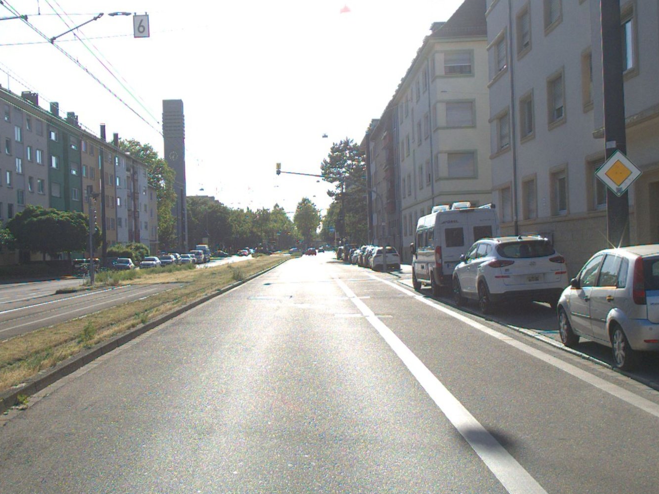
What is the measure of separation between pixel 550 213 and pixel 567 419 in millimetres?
22137

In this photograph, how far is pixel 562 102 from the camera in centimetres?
2676

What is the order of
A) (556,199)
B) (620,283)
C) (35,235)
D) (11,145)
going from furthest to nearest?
(11,145), (35,235), (556,199), (620,283)

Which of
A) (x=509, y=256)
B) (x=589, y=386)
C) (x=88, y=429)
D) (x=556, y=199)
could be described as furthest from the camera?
(x=556, y=199)

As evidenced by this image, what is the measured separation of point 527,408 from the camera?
307 inches

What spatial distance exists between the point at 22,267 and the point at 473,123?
126 feet

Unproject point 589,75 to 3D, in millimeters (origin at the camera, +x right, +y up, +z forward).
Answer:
(7772, 4904, 24300)

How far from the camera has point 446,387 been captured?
29.4 feet

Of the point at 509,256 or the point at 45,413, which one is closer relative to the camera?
the point at 45,413

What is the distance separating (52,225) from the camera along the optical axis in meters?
66.1

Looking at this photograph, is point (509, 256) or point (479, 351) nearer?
point (479, 351)

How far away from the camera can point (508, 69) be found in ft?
110

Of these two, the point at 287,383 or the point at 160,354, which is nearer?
the point at 287,383

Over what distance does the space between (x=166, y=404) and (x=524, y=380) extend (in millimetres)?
4342

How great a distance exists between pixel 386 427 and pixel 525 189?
2599 centimetres

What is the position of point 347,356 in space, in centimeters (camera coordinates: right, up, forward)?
(25, -149, 1147)

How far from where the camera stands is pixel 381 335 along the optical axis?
1432 centimetres

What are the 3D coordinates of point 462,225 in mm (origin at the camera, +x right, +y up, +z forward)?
(3954, 600, 23951)

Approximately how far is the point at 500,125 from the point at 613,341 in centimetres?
2656

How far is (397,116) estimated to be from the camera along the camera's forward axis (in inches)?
2883

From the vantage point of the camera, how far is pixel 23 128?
244 feet

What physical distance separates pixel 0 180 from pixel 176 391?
66388 mm

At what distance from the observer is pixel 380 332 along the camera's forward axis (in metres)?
14.9
